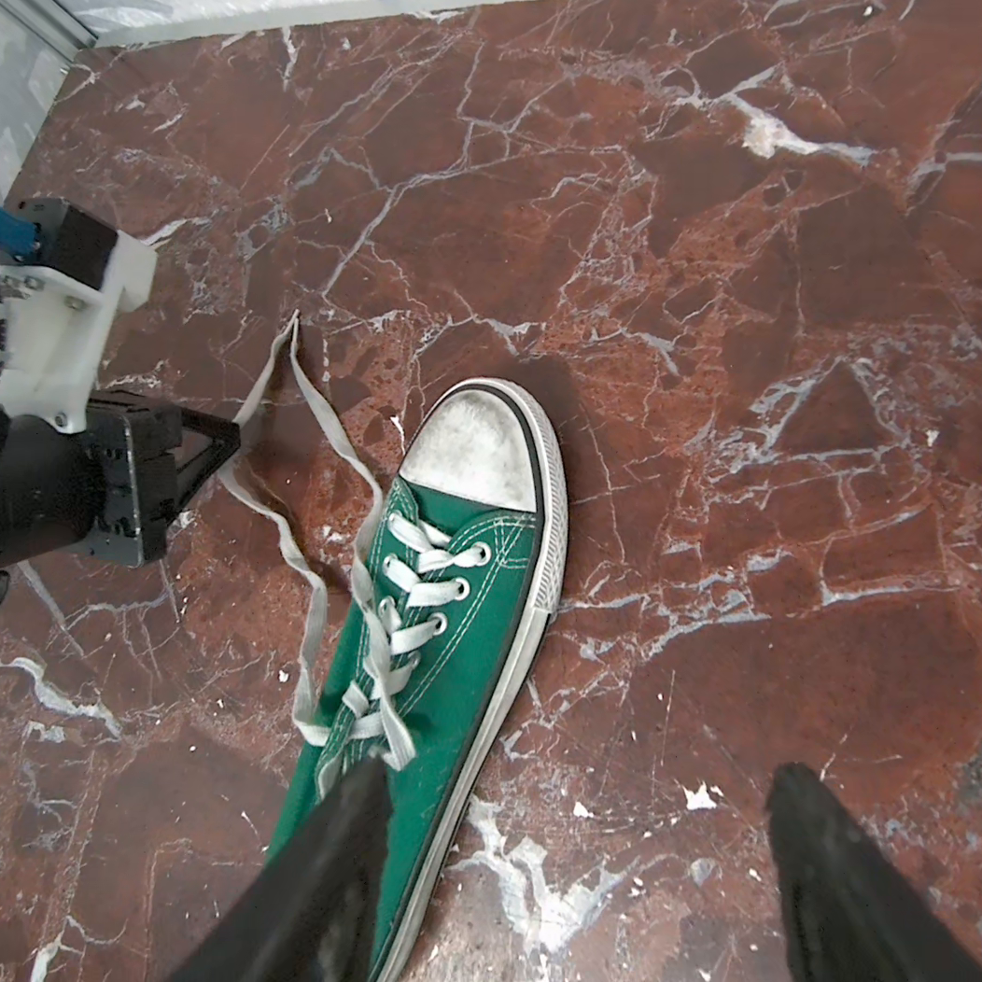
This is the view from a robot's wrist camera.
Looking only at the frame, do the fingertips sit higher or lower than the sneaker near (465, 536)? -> Lower.
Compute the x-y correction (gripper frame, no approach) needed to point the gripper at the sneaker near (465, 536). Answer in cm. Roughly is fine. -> 4 cm to the left, 7 cm down.
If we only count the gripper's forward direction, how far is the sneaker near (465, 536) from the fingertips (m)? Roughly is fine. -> 0.16 m.
